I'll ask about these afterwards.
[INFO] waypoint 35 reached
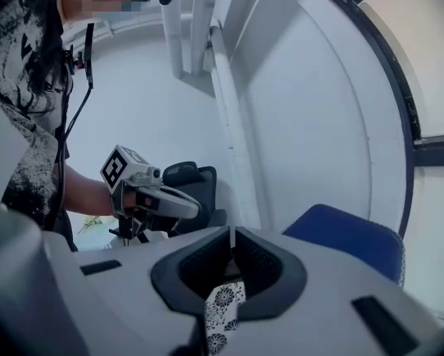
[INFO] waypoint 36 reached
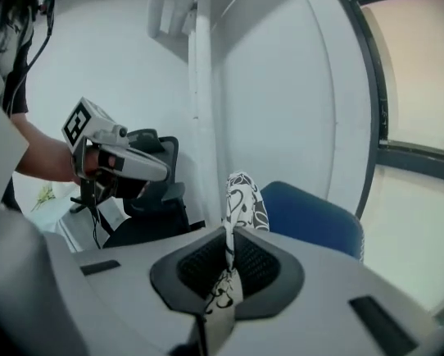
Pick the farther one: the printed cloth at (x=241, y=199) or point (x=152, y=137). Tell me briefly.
Point (x=152, y=137), by depth.
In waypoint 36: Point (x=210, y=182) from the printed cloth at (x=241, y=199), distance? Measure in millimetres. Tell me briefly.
Somewhere around 645 mm.
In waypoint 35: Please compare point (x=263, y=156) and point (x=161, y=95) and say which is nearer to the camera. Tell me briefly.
It looks like point (x=263, y=156) is nearer.
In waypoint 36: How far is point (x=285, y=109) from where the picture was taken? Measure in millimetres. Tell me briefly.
The camera is 414 mm from point (x=285, y=109).
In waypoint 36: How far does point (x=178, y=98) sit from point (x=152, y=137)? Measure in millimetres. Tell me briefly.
Around 487 mm.
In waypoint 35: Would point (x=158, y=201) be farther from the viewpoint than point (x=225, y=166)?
Nope
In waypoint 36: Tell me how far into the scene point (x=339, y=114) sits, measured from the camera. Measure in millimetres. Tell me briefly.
I'd estimate 234 mm.
